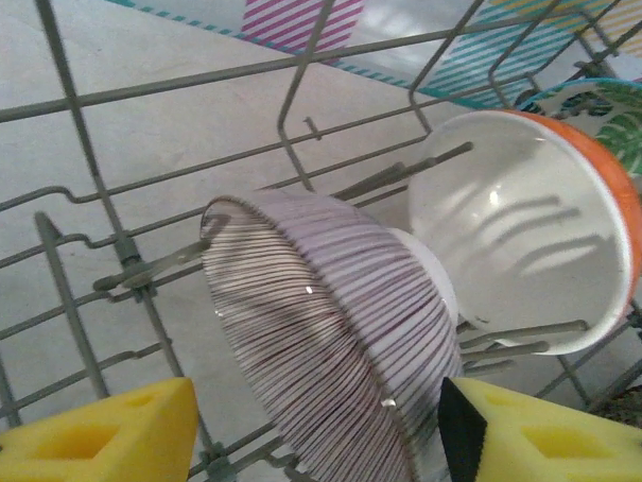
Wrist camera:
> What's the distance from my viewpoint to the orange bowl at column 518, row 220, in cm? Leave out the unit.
23
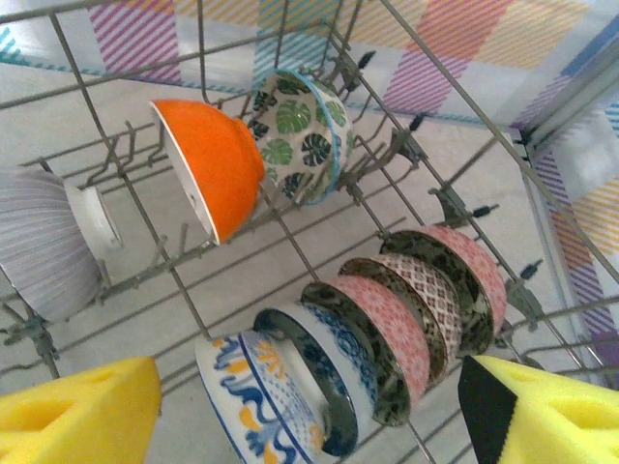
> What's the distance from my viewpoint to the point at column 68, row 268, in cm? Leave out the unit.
24
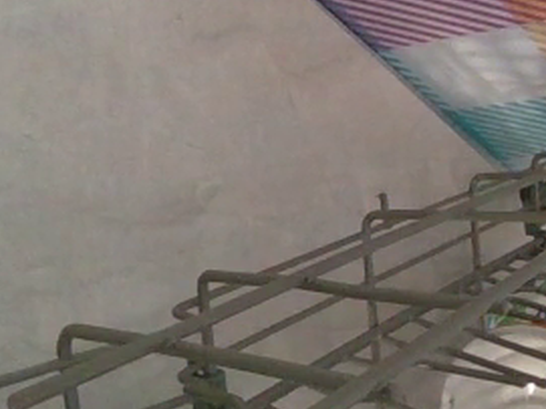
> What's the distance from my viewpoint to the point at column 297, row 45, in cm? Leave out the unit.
40
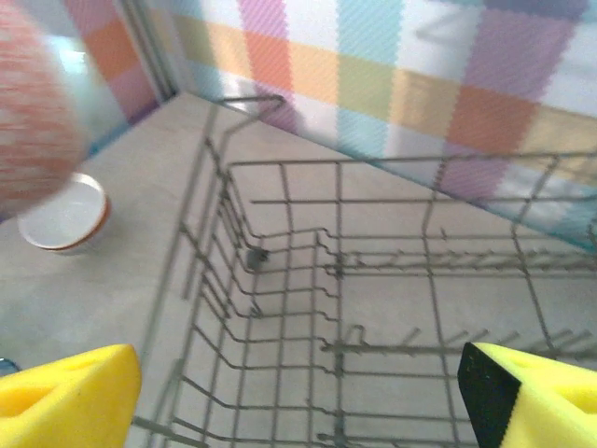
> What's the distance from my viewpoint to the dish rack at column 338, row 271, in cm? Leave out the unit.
48
